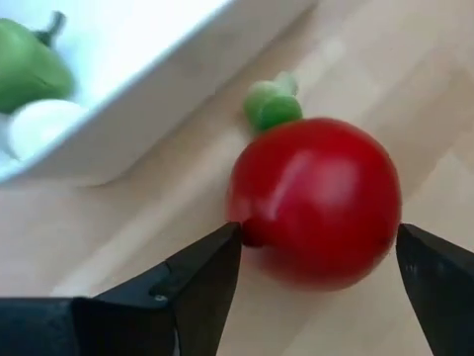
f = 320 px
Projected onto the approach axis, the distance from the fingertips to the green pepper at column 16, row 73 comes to 2.4 cm.
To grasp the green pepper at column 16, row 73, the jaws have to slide left.
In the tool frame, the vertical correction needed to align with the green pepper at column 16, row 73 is 5.3 cm up.
